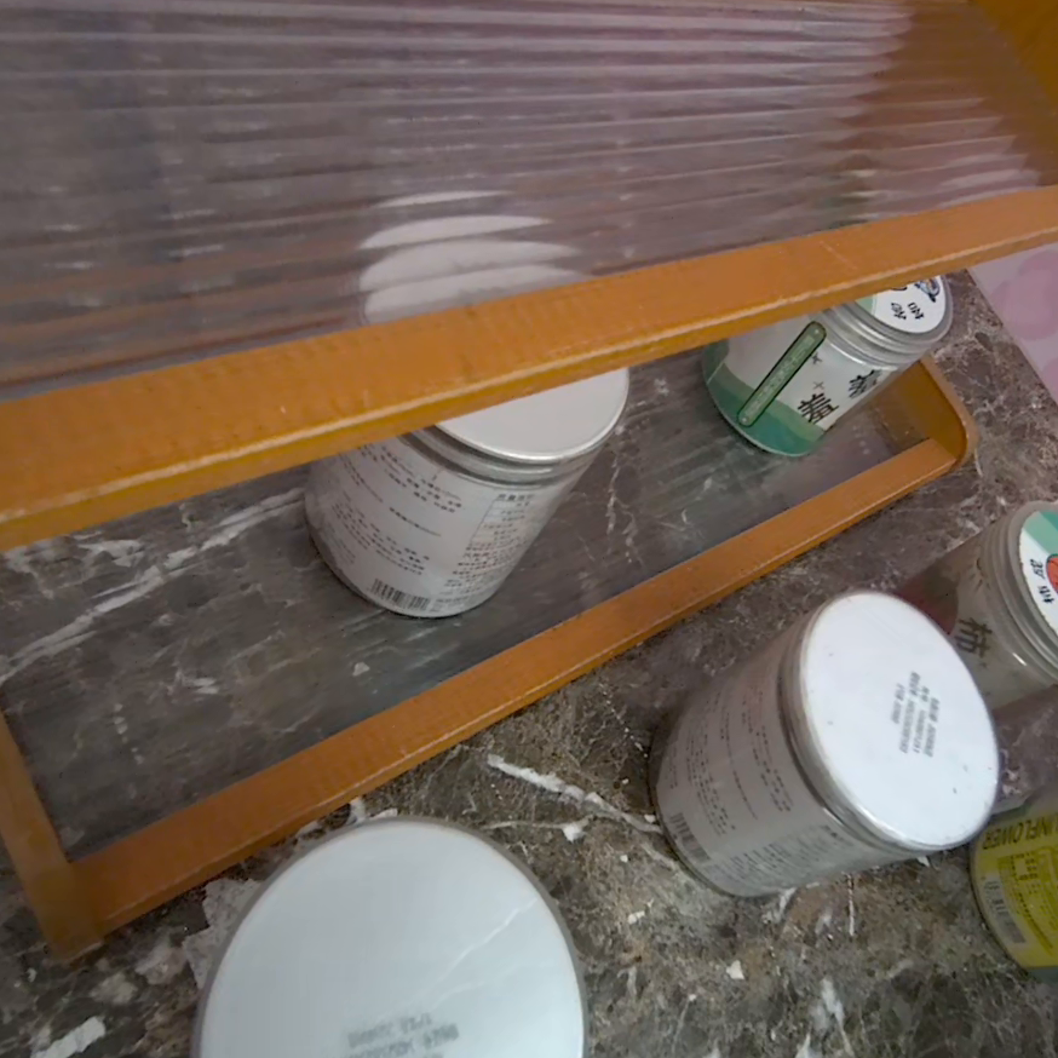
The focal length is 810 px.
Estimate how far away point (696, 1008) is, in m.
0.309
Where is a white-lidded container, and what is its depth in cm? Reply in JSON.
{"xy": [392, 1008], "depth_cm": 17.5}
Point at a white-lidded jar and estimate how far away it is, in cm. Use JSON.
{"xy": [828, 766], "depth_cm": 25.3}
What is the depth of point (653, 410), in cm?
41.9
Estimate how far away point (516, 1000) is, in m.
0.186
